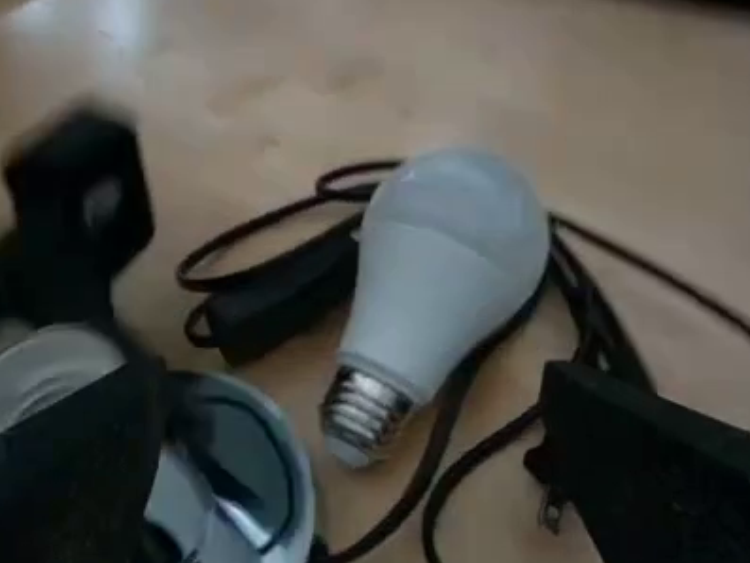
Query: Is the gripper pointing at the white lightbulb at <437, 274> with an error of more than 14 mm?
Result: yes
Query: Would moving right or moving left take the gripper away from the silvery disc at <238, 492>?
Result: right
Query: If the silvery disc at <238, 492> were slid to the white lightbulb at <437, 274>, which way would it move in the image, down or up?
Result: up
Query: In the direction the gripper is pointing, would moving 110 mm leave the fingertips short of the white lightbulb at <437, 274>?
Result: no
